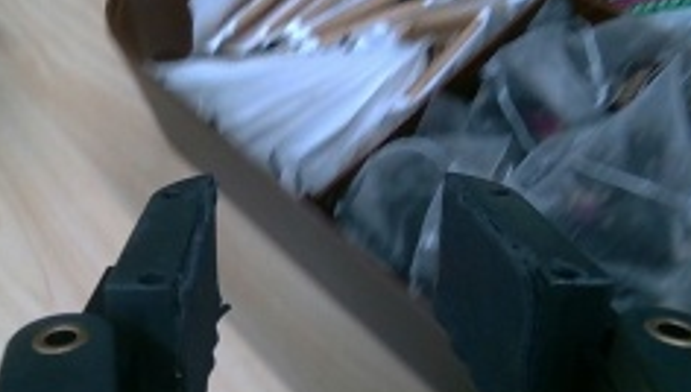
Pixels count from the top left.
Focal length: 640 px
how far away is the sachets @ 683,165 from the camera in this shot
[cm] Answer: 18.3 centimeters
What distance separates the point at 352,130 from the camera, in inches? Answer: 7.9 inches
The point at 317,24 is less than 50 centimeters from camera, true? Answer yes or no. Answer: yes
